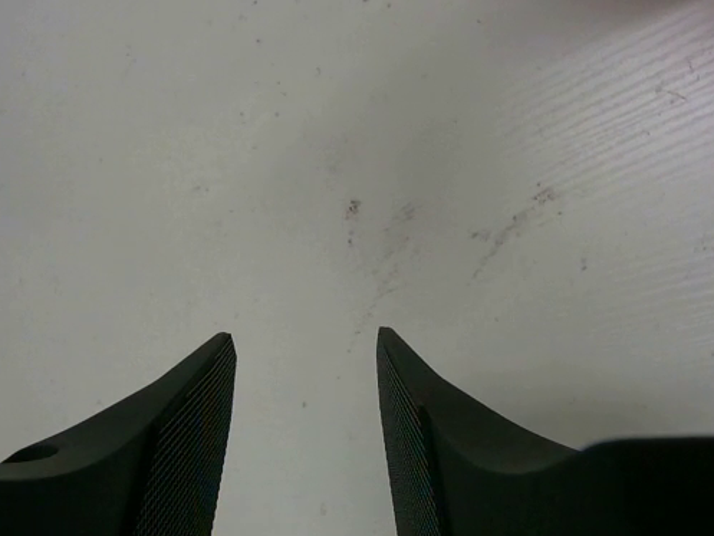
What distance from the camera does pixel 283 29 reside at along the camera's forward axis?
322mm

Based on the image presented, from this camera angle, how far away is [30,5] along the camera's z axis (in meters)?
0.447

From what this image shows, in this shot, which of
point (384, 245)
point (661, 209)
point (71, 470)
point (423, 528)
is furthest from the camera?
point (384, 245)

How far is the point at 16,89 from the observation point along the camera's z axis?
460 mm

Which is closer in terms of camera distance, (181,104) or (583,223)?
(583,223)

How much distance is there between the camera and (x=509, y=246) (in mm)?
265

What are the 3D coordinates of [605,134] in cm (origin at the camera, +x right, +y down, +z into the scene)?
(10.5, -5.6, 24.4)

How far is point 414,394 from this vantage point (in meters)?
0.100

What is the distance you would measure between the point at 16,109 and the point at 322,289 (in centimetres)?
34.1

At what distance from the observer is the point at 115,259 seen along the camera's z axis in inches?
15.86

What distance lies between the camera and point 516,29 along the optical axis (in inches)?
10.24

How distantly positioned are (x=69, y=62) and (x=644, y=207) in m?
0.409

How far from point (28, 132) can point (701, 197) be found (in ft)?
1.562

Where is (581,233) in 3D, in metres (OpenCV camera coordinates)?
(0.097, -0.015, 0.250)

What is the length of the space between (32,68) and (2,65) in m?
0.049

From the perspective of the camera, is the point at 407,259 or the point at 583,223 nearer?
the point at 583,223

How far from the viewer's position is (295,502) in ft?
1.084

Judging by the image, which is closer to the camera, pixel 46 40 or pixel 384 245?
pixel 384 245

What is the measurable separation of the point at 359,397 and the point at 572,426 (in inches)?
4.22

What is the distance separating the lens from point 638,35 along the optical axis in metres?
0.237

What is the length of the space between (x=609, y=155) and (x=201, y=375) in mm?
202

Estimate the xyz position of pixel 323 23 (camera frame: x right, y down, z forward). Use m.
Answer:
(-0.018, -0.134, 0.309)

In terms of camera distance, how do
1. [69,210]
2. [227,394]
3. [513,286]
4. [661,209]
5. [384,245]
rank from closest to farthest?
[227,394] < [661,209] < [513,286] < [384,245] < [69,210]
